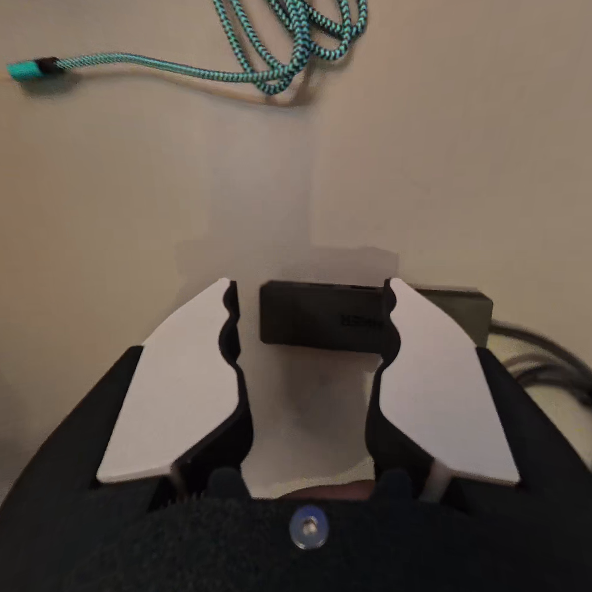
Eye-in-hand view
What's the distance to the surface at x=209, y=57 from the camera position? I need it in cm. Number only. 15.3
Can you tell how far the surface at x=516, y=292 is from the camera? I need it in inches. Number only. 5.7
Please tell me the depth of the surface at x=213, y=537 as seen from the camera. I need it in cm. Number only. 4.8
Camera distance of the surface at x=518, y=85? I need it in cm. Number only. 12.9
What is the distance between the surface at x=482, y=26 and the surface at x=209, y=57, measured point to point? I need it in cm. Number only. 11.7
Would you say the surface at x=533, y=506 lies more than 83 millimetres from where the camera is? No
